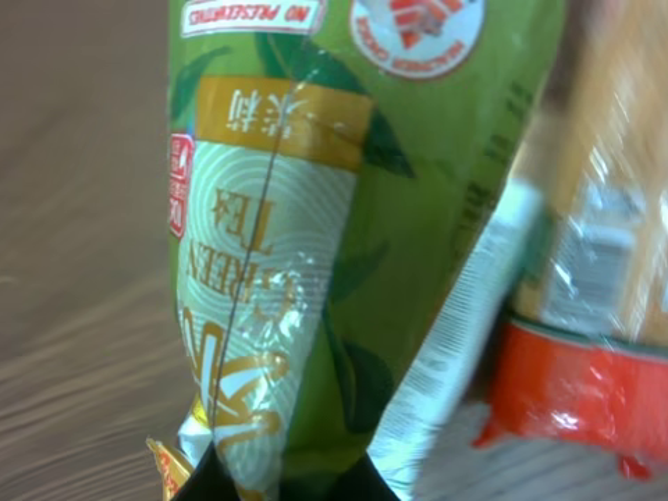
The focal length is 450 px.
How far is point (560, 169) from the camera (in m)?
0.189
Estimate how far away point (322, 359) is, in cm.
6.3
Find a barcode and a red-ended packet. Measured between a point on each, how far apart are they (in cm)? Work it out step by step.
Barcode: pixel (590, 265), depth ≈ 18.2 cm
Red-ended packet: pixel (625, 291), depth ≈ 18.1 cm
Offset in the image plane ≈ 1.7 cm
Depth offset = 18.2 − 18.1 = 0.1 cm
Total distance = √(offset in the image plane² + depth offset²) = √(1.7² + 0.1²) = 1.7 cm
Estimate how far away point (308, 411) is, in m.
0.062
